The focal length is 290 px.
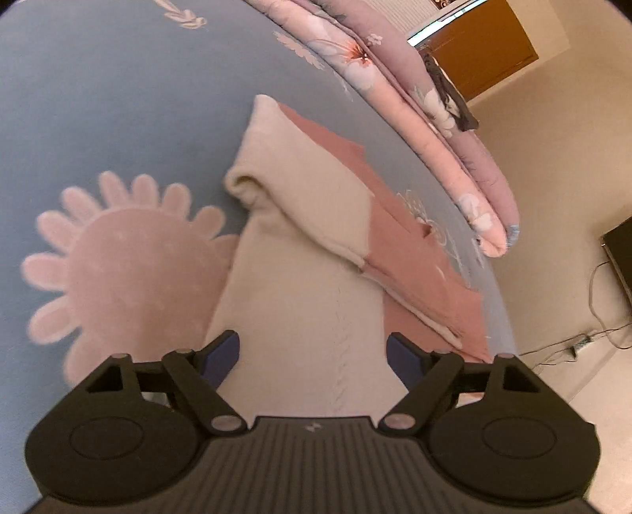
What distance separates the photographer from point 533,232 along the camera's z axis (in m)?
1.41

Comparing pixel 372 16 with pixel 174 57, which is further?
pixel 372 16

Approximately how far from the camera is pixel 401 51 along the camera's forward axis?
0.57 meters

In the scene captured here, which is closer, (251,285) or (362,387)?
(251,285)

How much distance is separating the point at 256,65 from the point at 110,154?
0.28 m

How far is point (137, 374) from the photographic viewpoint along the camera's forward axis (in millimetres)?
77

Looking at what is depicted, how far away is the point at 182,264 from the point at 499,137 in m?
2.60

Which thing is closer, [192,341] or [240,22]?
[192,341]

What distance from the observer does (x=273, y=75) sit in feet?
1.14

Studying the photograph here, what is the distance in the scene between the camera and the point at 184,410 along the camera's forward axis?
6.9cm

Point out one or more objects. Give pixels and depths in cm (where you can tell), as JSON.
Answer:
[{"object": "blue bed sheet", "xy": [118, 99], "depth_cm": 15.3}, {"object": "cable", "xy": [590, 301]}, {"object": "rolled floral quilt", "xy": [415, 103], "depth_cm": 67.1}]

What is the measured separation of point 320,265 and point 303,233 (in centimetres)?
2.8

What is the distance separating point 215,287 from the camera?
0.522ft

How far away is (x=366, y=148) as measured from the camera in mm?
455

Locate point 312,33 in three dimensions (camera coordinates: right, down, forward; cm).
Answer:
(0.2, -55.4, 54.5)

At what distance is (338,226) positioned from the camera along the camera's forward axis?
0.795 ft

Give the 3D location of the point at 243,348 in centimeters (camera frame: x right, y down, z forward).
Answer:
(-3.7, 4.7, 15.3)

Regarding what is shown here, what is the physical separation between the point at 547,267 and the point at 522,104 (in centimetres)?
160.0
